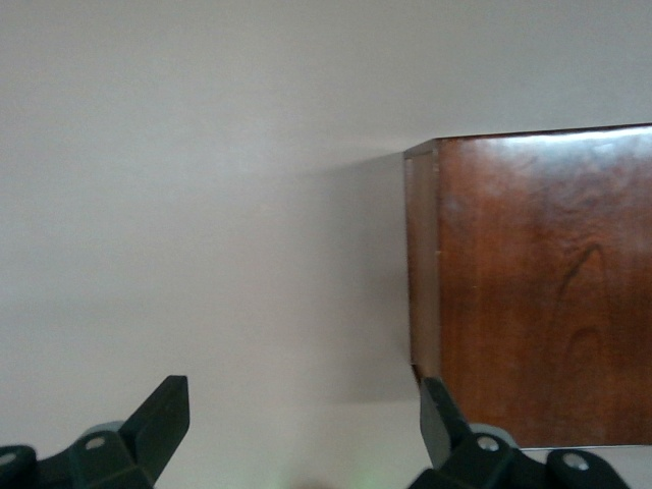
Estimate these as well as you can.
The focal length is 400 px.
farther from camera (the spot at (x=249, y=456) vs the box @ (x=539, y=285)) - The spot at (x=249, y=456).
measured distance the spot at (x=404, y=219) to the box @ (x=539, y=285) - 0.243 m.
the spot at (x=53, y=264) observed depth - 0.641 m.
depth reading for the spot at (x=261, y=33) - 0.567 m.
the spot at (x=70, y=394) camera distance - 0.680 m.
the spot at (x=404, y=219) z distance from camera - 0.607 m.
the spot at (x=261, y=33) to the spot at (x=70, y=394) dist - 0.675 m.
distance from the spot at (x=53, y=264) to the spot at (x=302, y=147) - 0.450 m.
